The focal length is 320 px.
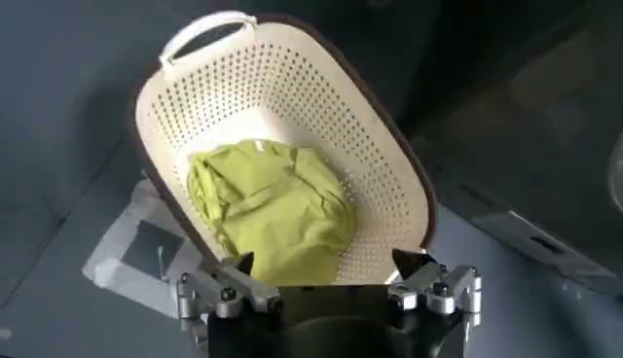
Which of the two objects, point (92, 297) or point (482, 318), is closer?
point (92, 297)

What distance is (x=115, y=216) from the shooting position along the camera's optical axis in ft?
1.737

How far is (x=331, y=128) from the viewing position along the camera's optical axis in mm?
543

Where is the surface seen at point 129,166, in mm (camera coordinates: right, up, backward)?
(-318, 28, -557)

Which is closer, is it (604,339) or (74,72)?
(74,72)

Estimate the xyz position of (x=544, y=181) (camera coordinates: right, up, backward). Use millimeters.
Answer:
(386, 3, -529)

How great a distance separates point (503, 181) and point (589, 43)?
0.287 m

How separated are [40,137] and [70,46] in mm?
182

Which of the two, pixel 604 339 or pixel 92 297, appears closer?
pixel 92 297

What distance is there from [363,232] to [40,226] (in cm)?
51.9

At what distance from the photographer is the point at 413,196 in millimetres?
465

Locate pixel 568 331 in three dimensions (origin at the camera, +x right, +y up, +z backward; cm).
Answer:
(60.6, -35.0, -75.4)

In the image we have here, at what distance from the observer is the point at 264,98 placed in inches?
22.85

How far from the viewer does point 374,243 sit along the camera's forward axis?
1.760ft

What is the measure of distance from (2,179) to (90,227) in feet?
0.477

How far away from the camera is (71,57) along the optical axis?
0.574 m

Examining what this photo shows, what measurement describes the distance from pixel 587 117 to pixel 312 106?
373 mm

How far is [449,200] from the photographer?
0.719m

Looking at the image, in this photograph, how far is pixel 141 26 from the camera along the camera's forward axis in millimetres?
628

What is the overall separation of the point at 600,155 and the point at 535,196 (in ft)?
0.496

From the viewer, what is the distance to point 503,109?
0.456 metres
